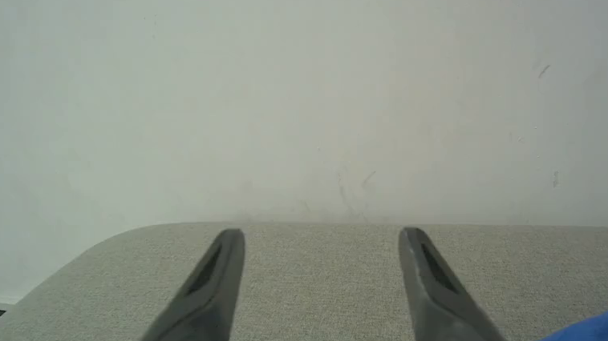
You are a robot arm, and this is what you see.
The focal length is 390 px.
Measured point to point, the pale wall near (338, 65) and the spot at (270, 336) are 29.5 cm apart.
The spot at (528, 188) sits 44.9 cm from the camera.
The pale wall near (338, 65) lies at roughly 44.2 cm from the camera.
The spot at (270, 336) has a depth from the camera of 27.4 cm.
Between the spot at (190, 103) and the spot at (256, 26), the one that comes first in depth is the spot at (256, 26).
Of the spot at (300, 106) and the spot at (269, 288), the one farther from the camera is the spot at (300, 106).
